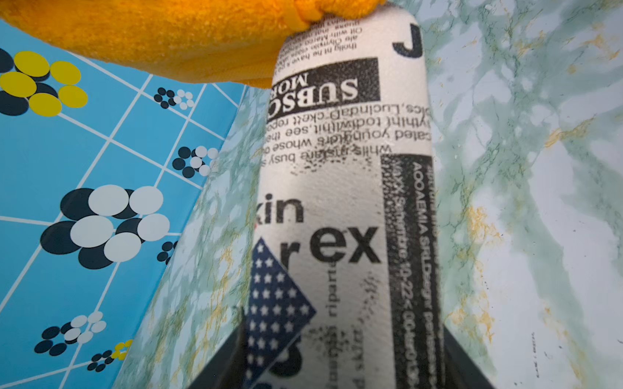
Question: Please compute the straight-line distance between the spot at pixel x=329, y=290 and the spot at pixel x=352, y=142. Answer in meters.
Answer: 0.041

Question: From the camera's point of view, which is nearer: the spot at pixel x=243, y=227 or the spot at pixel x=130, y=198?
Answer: spot at pixel x=243, y=227

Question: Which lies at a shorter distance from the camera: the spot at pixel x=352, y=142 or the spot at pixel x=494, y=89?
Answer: spot at pixel x=352, y=142

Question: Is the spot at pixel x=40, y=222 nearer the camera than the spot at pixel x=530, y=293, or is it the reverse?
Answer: spot at pixel x=530, y=293

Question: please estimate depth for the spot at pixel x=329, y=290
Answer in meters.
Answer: 0.068

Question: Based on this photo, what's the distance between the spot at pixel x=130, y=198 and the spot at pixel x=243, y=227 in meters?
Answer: 0.270

